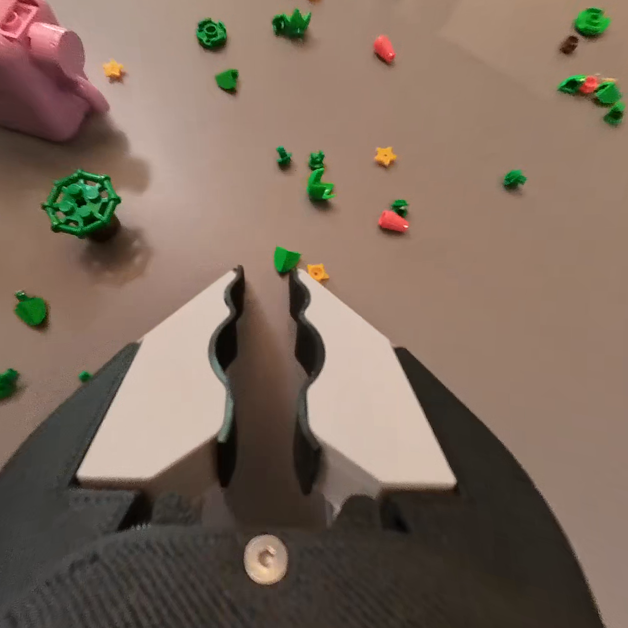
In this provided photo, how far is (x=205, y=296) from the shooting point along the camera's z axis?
0.110 metres

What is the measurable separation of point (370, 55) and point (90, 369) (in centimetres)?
20.3

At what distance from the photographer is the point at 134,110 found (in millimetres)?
168

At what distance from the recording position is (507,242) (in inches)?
6.85

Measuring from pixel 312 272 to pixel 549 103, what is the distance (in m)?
0.151

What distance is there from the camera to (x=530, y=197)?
181 millimetres

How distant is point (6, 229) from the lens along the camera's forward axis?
0.476 feet

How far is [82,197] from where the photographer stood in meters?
0.135

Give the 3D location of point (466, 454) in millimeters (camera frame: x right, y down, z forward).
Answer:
(27, 26, 73)

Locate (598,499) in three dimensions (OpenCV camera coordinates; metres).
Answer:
(0.101, 0.067, 0.151)

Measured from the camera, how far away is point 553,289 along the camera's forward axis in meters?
0.171

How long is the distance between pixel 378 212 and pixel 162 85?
4.95 inches

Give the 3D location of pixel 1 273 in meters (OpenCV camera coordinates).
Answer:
(-0.134, -0.018, 0.140)

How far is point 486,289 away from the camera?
167 millimetres

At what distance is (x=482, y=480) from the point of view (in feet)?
0.225

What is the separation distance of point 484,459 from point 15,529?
0.260 ft

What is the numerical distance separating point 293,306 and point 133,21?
18.4 centimetres
